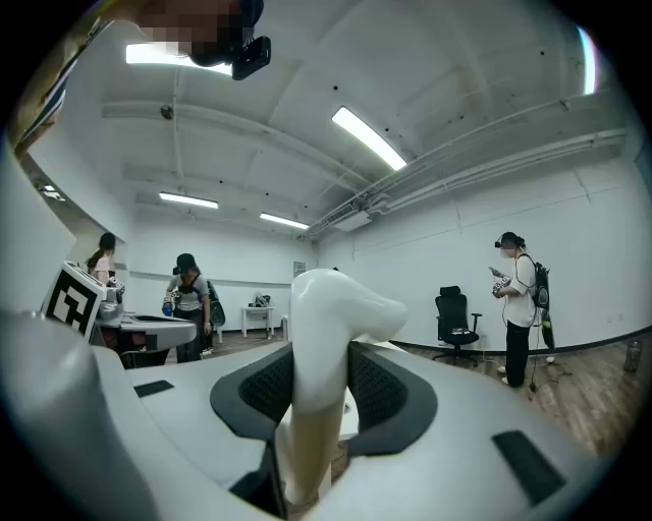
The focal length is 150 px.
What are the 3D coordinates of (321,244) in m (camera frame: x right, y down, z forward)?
(-0.161, -0.708, 5.649)

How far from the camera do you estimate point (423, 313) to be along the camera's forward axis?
261.2 cm

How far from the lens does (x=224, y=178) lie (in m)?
2.754

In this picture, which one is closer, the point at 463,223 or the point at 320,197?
the point at 463,223

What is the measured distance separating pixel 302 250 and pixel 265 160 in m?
3.341

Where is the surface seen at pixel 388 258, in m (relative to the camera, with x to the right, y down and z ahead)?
(1.463, -0.112, 3.414)

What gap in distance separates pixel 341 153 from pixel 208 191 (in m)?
3.187

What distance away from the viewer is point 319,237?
18.407 feet

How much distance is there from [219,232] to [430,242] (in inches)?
205.94

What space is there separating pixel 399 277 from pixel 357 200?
1995 millimetres

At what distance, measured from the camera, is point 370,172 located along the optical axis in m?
2.936

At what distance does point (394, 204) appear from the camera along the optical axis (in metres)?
2.750

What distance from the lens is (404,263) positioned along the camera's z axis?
308.0cm

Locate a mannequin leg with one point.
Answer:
(329, 317)

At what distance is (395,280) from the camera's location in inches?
125.90

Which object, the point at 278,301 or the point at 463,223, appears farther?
the point at 278,301

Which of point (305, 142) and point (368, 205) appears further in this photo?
point (368, 205)

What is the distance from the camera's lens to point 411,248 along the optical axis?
3001mm
